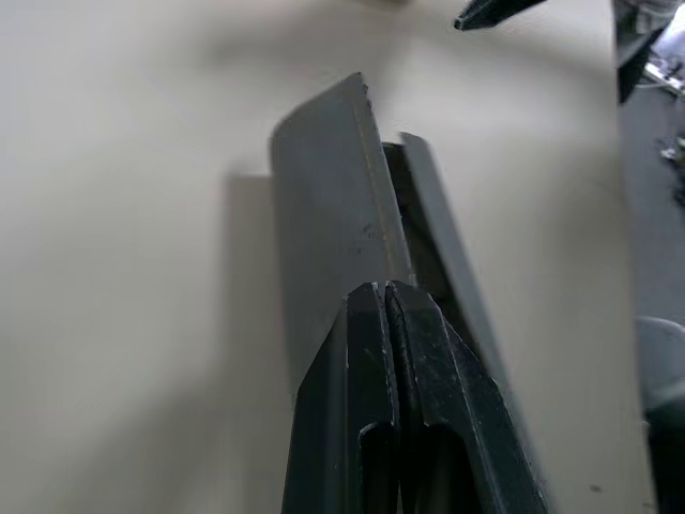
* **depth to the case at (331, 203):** 13.5cm
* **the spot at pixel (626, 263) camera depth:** 22.2cm
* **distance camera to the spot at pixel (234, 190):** 18.6cm
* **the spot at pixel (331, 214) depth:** 13.4cm
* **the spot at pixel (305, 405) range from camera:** 6.2cm
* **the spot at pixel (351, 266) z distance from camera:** 12.3cm
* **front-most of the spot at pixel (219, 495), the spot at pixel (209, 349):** The spot at pixel (219, 495)
